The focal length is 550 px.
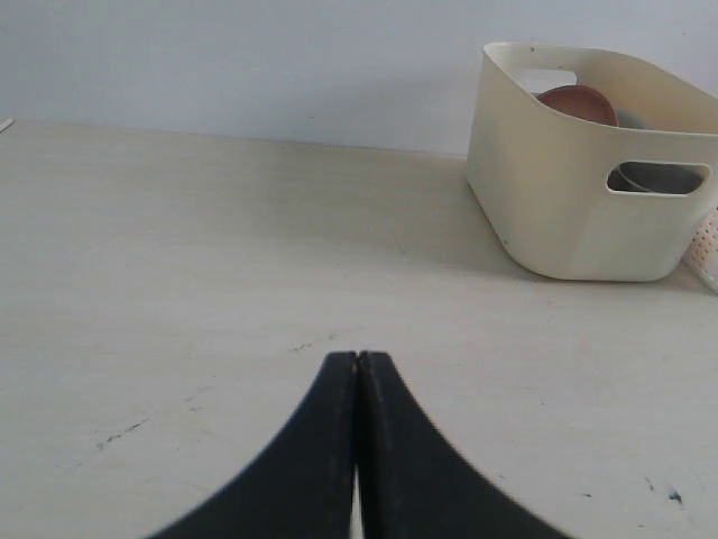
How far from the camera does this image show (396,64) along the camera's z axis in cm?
62.9

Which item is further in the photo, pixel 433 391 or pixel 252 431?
pixel 433 391

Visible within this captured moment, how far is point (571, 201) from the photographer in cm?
42.7

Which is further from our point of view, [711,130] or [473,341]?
[711,130]

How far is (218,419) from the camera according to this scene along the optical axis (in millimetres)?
326

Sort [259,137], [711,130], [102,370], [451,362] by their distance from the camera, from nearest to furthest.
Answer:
[102,370], [451,362], [711,130], [259,137]

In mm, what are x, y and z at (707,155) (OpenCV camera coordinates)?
(252, -64, 402)

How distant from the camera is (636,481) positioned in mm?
316

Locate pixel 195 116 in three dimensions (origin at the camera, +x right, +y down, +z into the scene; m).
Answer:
(-0.190, -0.152, 0.656)

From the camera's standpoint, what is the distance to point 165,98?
2.109 feet

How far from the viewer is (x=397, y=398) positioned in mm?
94

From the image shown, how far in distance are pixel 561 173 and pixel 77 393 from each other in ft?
1.19

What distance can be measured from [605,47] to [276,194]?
0.40 metres

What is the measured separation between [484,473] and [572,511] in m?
0.05

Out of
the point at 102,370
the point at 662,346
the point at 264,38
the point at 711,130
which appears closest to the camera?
the point at 102,370

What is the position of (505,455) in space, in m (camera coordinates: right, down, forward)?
(0.086, 0.122, 0.322)

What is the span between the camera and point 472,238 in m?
0.52

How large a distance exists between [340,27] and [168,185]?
0.824ft

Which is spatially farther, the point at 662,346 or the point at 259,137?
the point at 259,137

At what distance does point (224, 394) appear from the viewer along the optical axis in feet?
1.12

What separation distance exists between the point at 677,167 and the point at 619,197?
89 millimetres

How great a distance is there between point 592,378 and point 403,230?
21.2 cm

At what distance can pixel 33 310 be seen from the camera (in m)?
0.39
